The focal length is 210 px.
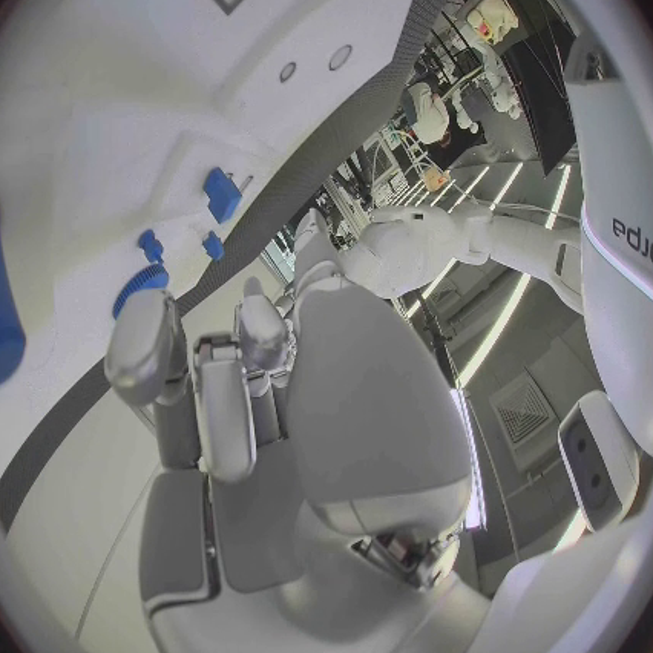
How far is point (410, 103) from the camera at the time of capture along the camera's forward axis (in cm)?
142.1

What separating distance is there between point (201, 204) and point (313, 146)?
198 millimetres

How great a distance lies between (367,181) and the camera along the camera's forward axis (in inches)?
26.13

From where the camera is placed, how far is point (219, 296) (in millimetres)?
1017

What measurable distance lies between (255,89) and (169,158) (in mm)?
59

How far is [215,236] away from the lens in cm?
21.2

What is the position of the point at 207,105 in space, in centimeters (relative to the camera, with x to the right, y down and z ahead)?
(-6.0, -9.0, 7.0)

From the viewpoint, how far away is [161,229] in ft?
0.392

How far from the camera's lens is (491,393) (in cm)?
200.6

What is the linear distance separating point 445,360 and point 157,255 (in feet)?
2.519

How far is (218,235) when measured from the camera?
0.779 ft

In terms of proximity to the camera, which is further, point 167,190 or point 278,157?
point 278,157

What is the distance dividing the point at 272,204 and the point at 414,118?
2.011m

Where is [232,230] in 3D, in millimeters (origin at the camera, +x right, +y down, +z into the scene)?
(-140, -114, 274)

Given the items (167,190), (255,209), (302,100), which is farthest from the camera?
(255,209)

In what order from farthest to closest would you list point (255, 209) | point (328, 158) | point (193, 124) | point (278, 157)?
1. point (328, 158)
2. point (255, 209)
3. point (278, 157)
4. point (193, 124)

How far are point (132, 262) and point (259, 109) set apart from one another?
131mm

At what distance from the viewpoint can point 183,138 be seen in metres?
0.075

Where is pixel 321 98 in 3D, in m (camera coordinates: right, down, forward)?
(-0.003, -0.166, 0.143)

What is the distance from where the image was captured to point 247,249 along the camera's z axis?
44.1 centimetres

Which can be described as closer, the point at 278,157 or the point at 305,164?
the point at 278,157

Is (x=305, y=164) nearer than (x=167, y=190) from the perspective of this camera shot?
No

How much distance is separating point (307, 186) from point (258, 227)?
0.472 ft
